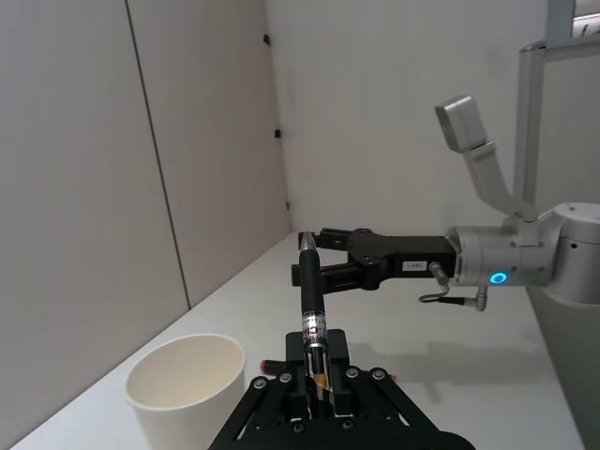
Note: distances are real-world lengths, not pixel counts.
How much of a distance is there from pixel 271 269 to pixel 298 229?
0.721ft

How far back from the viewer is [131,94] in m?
0.49

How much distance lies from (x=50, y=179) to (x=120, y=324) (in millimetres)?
203

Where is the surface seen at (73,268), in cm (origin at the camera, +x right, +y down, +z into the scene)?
(-26.0, 5.6, 41.8)

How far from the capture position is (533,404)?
360 mm

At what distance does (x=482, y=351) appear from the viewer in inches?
17.60

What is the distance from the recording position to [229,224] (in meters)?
0.71

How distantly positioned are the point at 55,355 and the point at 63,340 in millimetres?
16

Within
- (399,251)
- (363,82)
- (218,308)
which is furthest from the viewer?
(363,82)

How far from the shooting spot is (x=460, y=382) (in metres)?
0.40

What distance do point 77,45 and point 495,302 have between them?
65.3cm

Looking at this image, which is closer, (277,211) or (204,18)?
(204,18)

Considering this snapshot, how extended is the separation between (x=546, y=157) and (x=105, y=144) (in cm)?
75.6

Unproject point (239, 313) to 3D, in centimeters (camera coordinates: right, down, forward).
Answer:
(-9.8, 15.0, 59.0)

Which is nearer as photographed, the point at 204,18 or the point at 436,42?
the point at 204,18

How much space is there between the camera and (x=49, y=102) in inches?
15.41

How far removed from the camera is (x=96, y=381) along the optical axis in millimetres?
445

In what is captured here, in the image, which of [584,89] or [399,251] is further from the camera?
[584,89]

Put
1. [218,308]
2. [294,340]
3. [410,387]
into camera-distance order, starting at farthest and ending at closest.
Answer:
[218,308], [410,387], [294,340]

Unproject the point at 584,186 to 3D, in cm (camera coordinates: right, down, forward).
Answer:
(53.9, -6.4, 69.4)

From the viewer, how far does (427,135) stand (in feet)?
2.52

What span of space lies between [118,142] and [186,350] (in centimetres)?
29.9

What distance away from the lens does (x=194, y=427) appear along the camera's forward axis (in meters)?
0.25
